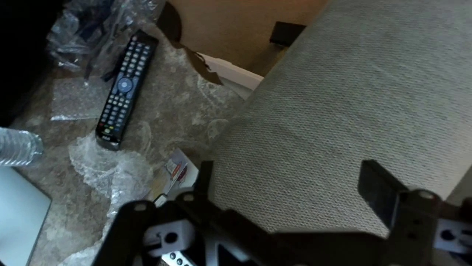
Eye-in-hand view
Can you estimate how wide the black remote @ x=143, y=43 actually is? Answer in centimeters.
It's about 4.5 centimeters across.
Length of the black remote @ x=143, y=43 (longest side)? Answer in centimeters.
That's around 21.4 centimeters.
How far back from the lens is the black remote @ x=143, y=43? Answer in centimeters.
It's 47.8 centimeters away.
